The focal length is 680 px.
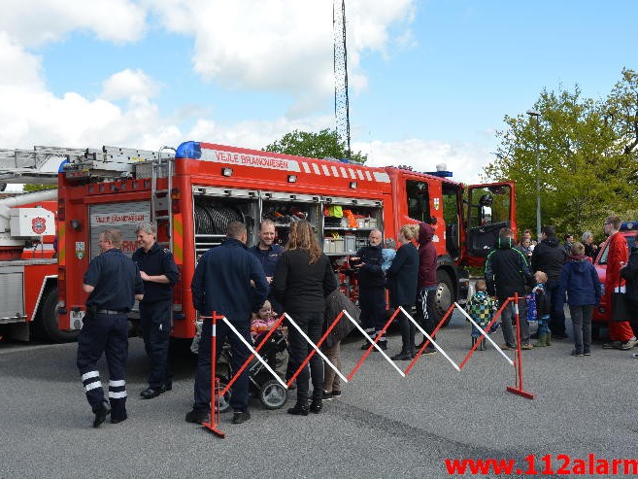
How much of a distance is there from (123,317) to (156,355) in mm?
1079

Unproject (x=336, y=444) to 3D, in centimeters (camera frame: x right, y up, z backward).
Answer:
(14, -164, -545)

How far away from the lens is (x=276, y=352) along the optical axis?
7.06m

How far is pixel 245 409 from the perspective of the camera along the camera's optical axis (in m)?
6.23

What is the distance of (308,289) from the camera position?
20.8 ft

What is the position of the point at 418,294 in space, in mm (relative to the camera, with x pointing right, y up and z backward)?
(1417, -791, -9725)

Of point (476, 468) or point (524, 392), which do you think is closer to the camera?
point (476, 468)

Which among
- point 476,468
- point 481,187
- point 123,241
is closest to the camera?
point 476,468

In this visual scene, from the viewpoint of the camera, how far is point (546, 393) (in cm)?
705

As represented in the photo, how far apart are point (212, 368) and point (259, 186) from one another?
3.29 meters

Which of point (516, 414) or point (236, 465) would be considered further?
point (516, 414)

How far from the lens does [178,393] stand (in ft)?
24.4

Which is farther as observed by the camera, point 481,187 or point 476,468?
point 481,187

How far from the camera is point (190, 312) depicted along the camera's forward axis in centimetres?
770

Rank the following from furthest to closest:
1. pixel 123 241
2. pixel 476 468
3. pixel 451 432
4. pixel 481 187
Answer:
pixel 481 187, pixel 123 241, pixel 451 432, pixel 476 468

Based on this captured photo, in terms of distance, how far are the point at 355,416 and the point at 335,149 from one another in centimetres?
4638

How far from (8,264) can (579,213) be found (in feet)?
73.3

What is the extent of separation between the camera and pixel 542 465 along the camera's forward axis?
486cm

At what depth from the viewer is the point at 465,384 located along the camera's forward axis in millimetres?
7557

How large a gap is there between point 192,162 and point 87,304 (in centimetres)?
230

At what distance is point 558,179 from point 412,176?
1719cm

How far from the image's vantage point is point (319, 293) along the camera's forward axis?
21.1 ft

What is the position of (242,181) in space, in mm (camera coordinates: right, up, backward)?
(-951, 723, -8472)
